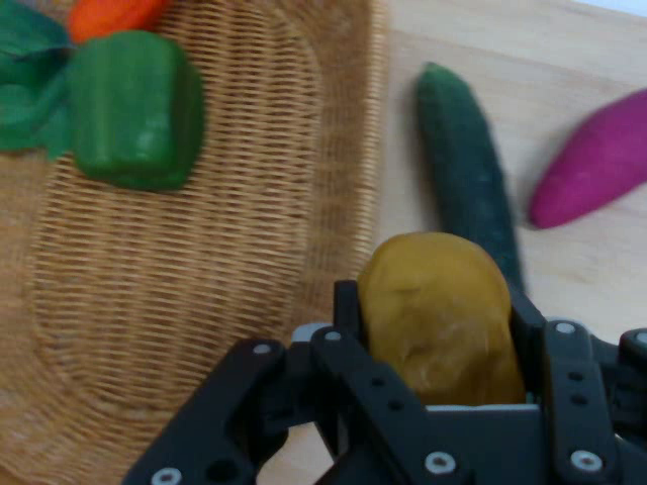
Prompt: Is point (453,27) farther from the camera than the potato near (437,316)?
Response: Yes.

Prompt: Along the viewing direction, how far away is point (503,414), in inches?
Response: 4.6 inches.

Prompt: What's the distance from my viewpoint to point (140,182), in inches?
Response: Maybe 13.8 inches.

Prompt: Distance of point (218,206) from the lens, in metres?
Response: The camera is 0.365 metres from point (218,206).

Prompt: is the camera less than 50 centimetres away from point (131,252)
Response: Yes.

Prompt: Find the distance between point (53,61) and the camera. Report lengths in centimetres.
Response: About 38.6 centimetres from the camera.

